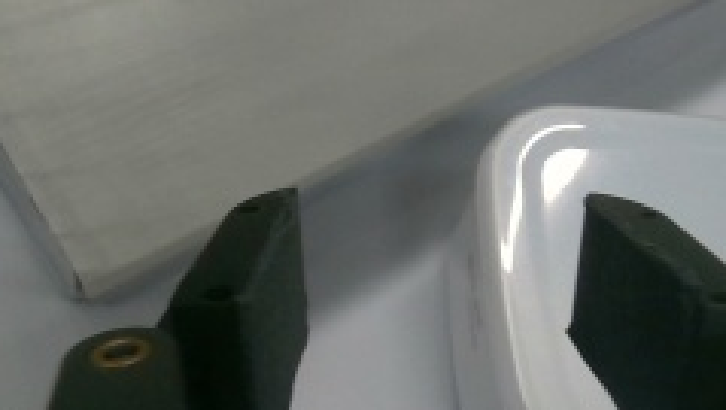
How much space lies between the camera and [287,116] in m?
0.242

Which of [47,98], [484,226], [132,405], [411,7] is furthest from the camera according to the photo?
[411,7]

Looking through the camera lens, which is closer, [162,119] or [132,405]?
[132,405]

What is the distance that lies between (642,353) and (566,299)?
0.080 m

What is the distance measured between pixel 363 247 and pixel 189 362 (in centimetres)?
15.8

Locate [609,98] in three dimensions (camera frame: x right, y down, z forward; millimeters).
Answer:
(108, -46, 289)

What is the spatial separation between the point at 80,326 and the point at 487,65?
0.179 meters

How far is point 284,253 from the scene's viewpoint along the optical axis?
0.096 metres

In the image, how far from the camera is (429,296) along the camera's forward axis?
0.755 ft

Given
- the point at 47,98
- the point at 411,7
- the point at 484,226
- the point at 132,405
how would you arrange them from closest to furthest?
the point at 132,405, the point at 484,226, the point at 47,98, the point at 411,7

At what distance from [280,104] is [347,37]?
43mm

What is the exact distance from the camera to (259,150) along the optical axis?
0.233 m

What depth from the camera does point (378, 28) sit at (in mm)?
270

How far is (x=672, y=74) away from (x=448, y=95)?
12.1cm

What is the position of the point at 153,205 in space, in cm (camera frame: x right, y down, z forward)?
(-6.7, 0.0, 21.7)

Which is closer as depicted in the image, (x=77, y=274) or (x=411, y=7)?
(x=77, y=274)

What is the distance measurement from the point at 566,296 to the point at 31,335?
0.158 meters

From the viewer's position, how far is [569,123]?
0.195 meters

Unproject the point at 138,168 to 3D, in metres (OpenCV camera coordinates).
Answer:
(-0.074, -0.012, 0.223)

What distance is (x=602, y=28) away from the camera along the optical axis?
29.1cm

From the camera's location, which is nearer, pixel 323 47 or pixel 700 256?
pixel 700 256

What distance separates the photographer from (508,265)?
16.8cm

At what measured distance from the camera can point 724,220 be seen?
19.1 centimetres
